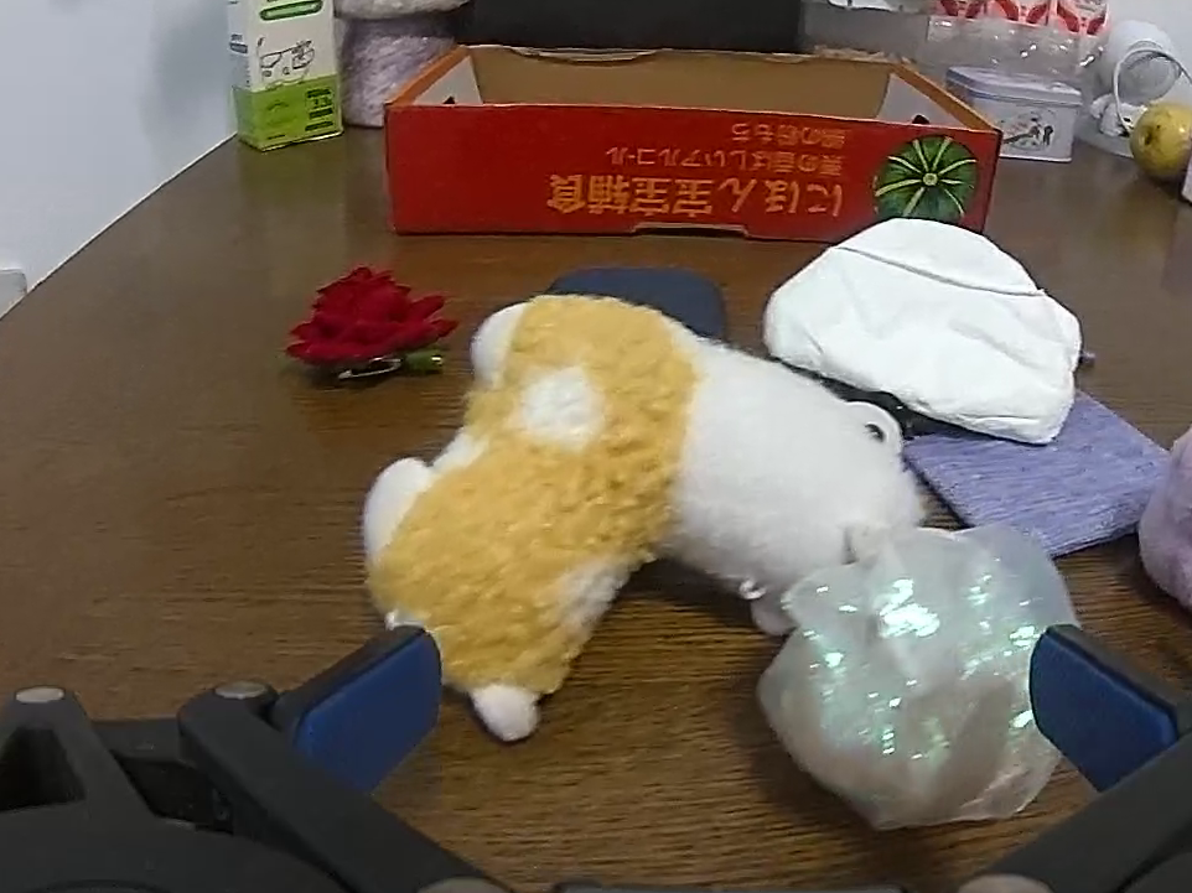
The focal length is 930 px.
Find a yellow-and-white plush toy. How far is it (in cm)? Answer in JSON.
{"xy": [592, 483], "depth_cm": 20.1}
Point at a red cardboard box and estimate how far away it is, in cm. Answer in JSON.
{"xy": [690, 161], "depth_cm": 45.8}
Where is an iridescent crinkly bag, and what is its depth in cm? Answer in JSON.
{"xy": [915, 671], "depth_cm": 15.7}
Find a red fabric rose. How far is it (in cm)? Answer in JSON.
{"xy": [368, 316], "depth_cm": 31.7}
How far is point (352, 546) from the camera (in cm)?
24.9
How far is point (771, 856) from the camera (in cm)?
17.5
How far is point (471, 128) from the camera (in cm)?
43.7
